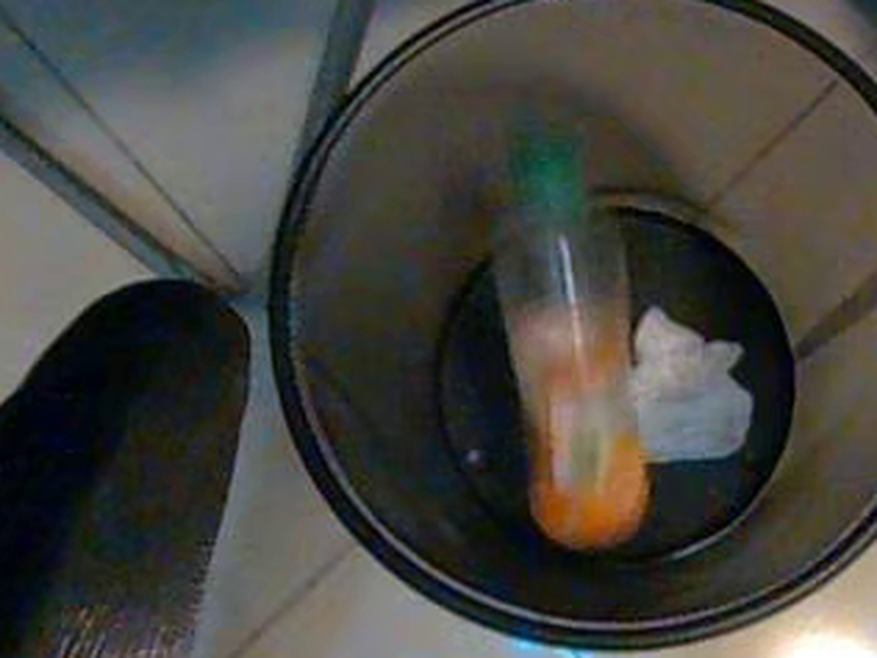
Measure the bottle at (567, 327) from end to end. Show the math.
Physical size ≈ 20.1 cm
Edge pixels: (543, 130), (595, 548)
Size in pixels = √((595 - 543)² + (548 - 130)²) = 421 px
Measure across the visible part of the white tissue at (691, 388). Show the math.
Physical size ≈ 6.9 cm
Edge pixels: (687, 329), (696, 459)
Size in pixels = √((696 - 687)² + (459 - 329)²) = 130 px
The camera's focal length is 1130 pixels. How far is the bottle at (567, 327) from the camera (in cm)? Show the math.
Distance from the camera = focal length × physical size / size in pixels = 1130 × 20.1 / 421 = 54.0 cm
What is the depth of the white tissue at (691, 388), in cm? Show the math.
Distance from the camera = focal length × physical size / size in pixels = 1130 × 6.9 / 130 = 60.0 cm
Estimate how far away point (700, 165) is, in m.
0.56
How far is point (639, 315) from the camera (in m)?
0.61
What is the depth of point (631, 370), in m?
0.60
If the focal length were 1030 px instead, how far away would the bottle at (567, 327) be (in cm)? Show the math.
Distance from the camera = focal length × physical size / size in pixels = 1030 × 20.1 / 421 = 49.2 cm
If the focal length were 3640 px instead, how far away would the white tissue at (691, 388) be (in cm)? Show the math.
Distance from the camera = focal length × physical size / size in pixels = 3640 × 6.9 / 130 = 193.2 cm
